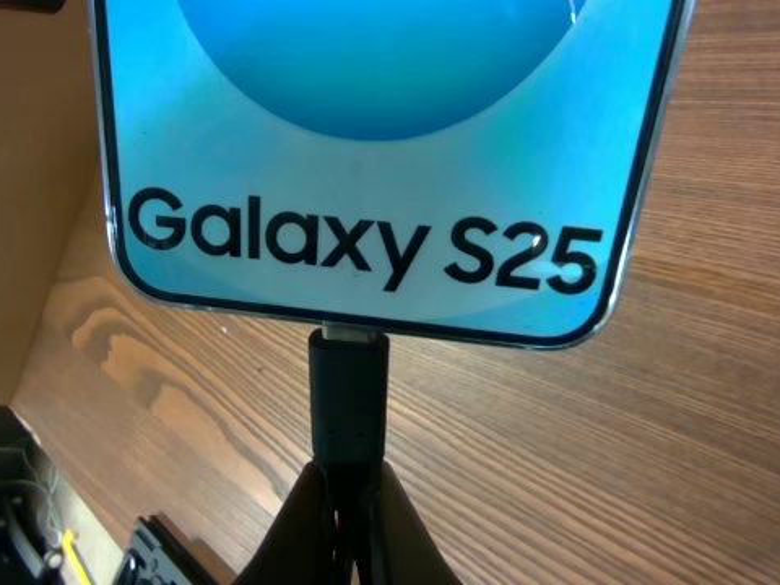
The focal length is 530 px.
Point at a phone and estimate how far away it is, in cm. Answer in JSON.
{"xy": [377, 155], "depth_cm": 6.6}
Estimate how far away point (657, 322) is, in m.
0.302
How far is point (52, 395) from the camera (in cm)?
71.6
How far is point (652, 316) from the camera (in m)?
0.305
